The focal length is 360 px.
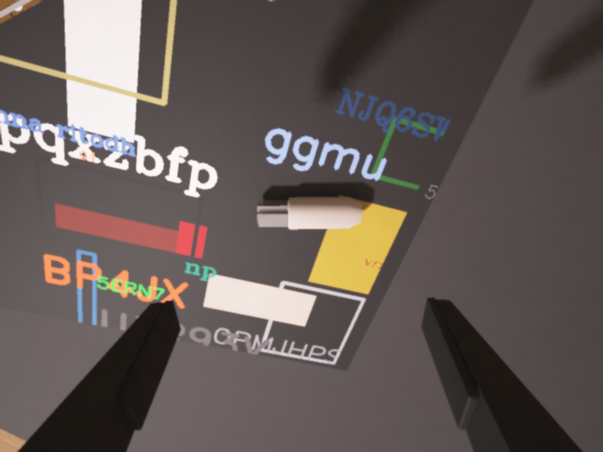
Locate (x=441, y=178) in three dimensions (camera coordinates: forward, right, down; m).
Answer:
(0.178, 0.069, -0.024)

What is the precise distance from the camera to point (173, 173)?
6.90 inches

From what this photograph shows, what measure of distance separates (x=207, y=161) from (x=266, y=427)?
216mm

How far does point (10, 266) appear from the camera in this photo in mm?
201

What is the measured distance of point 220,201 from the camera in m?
0.183

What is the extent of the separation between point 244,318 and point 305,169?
0.104 meters

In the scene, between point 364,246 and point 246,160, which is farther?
point 364,246

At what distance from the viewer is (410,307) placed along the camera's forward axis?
0.221 m

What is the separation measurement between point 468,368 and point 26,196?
20.7cm

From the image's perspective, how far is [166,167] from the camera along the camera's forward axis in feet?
0.569

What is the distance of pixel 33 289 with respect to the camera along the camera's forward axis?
0.209 m

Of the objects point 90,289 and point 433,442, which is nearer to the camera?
point 90,289

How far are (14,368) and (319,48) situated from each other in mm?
279

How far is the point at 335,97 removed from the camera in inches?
6.25

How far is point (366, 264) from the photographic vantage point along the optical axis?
0.666 feet

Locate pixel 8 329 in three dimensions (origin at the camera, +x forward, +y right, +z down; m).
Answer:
(0.225, -0.183, 0.065)

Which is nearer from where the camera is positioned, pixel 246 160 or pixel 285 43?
pixel 285 43
